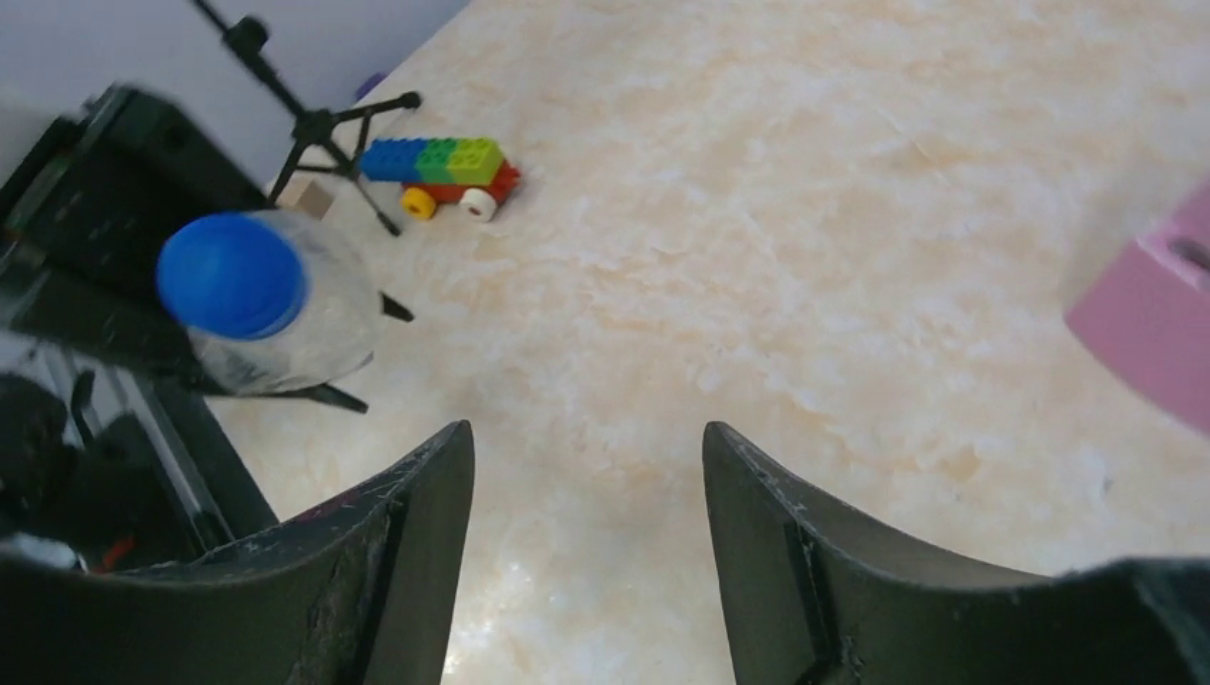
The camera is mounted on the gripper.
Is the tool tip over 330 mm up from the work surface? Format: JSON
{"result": false}
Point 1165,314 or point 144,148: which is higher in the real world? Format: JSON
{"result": "point 144,148"}
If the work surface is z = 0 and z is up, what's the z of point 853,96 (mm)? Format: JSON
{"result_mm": 0}
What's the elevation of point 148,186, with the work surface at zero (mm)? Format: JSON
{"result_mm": 231}
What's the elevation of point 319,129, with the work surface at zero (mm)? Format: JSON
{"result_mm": 65}
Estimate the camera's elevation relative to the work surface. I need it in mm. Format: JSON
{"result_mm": 321}
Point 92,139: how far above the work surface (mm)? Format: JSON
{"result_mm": 252}
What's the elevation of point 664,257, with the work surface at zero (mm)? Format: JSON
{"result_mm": 0}
